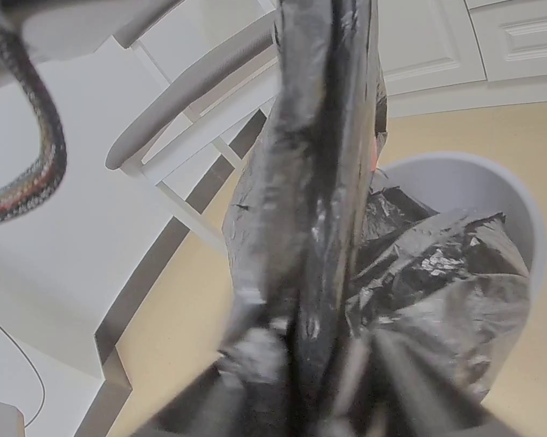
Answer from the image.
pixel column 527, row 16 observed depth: 31.1 cm
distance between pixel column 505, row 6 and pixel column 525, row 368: 62.2 cm
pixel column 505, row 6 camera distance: 32.3 cm
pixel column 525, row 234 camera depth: 17.6 cm
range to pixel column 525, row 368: 25.3 cm
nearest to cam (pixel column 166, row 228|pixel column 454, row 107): pixel column 454, row 107
